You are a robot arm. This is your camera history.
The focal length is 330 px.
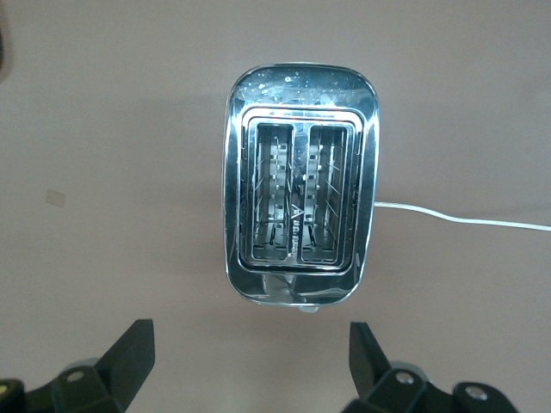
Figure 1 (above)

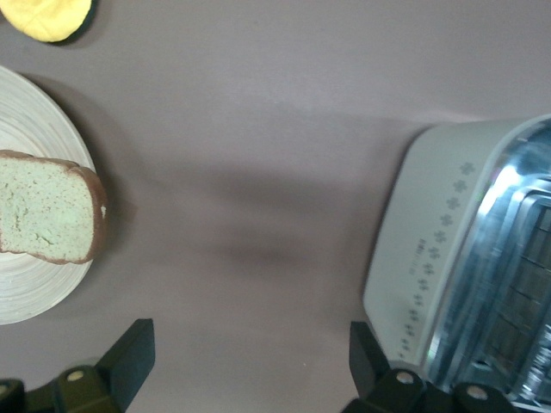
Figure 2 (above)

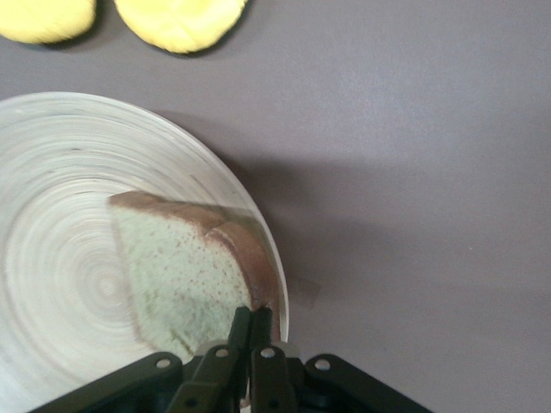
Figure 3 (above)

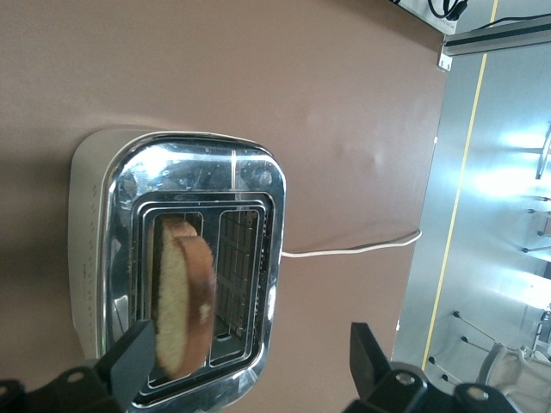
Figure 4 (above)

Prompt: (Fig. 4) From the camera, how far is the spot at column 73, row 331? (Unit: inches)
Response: That's 15.1 in.

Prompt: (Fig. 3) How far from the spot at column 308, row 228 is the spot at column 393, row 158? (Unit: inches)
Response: Roughly 3.0 in.

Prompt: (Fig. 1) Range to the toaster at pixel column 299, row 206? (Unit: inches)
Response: Roughly 13.3 in.

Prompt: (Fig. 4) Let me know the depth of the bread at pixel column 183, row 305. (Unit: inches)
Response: I'd say 8.6 in.

